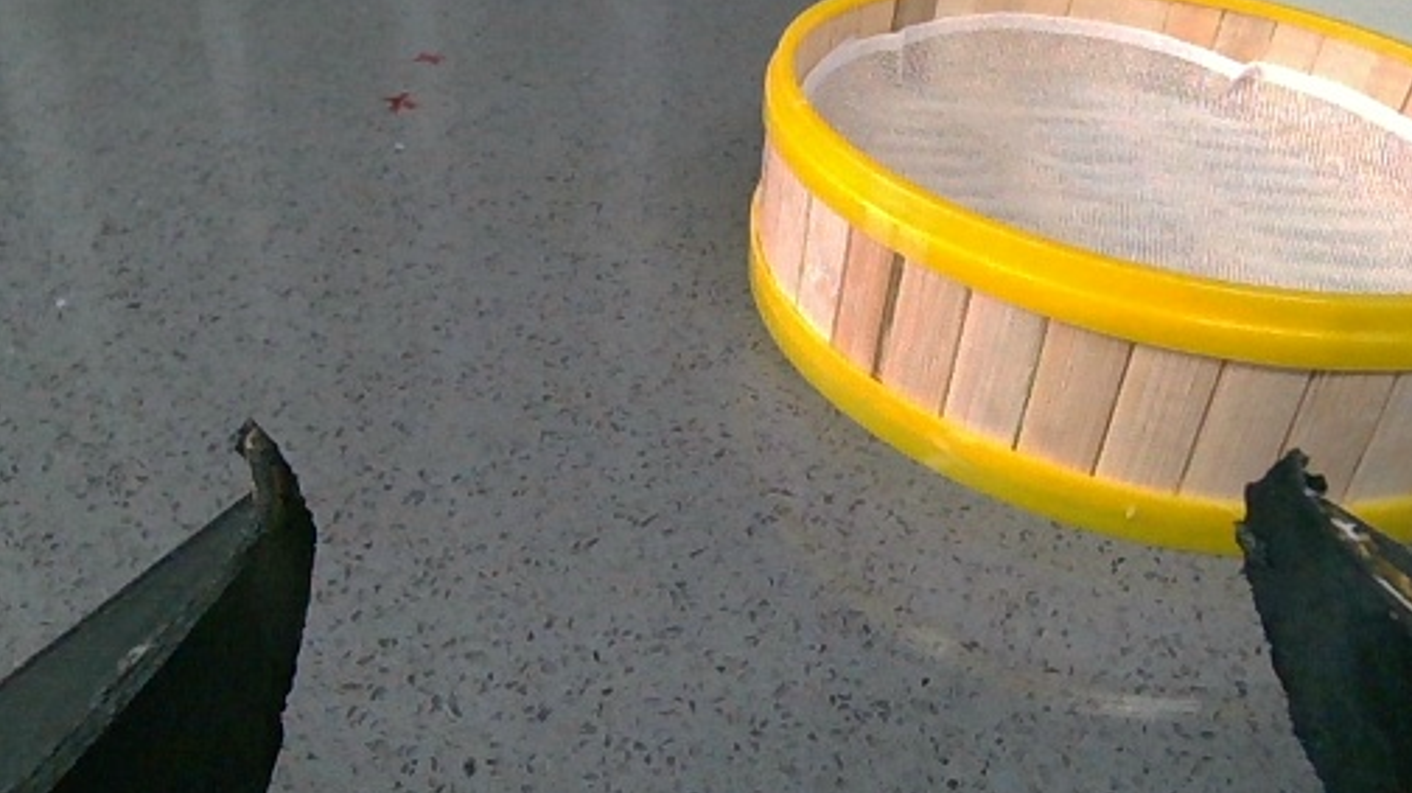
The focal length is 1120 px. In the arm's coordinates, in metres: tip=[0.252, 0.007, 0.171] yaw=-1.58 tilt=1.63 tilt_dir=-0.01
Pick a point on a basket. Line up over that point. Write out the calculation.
Basket: pixel (1108, 390)
Where the gripper would land: below the image
Offset right in the image ~ 0.086 m
Offset up in the image ~ 0.120 m
Image right, in the arm's axes = (cos(yaw), sin(yaw)) = (cos(-1.58), sin(-1.58)) = (-0.009, -1.000)
Image up, in the arm's axes = (-sin(yaw), cos(yaw)) = (1.000, -0.009)
Move = offset right * image right + offset up * image up = 0.086 * (-0.009, -1.000) + 0.120 * (1.000, -0.009) = (0.119, -0.087) m
Goal = tip + move = (0.252, 0.007) + (0.119, -0.087) = (0.371, -0.080) m
Length of the move = sqrt(0.119**2 + (-0.087)**2) = 0.147 m
Lined up already (within 0.02 m)? 0.147 >= 0.02, so no
